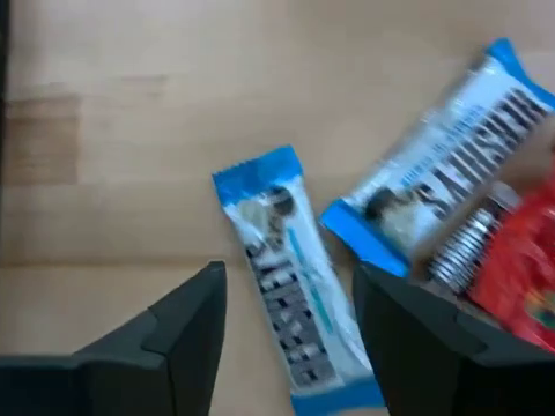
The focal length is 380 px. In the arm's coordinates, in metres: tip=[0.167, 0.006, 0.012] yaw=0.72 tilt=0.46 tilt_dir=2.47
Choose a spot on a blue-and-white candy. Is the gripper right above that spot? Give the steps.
Blue-and-white candy: at (271, 220)
Going straight down, the gripper lands at: (291, 273)
Error right in the image ≈ -0.007 m
Error up in the image ≈ 0.018 m
Image right, in the arm's axes = (cos(yaw), sin(yaw)) = (cos(0.72), sin(0.72)) = (0.752, 0.659)
Image up, in the arm's axes = (-sin(yaw), cos(yaw)) = (-0.659, 0.752)
Move = error right * image right + error up * image up = -0.007 * (0.752, 0.659) + 0.018 * (-0.659, 0.752) = (-0.017, 0.009) m
Goal = tip + move = (0.167, 0.006) + (-0.017, 0.009) = (0.150, 0.015) m
Length of the move = sqrt((-0.017)^2 + 0.009^2) = 0.019 m
Lined up (within 0.02 m)? 0.019 < 0.02, so yes
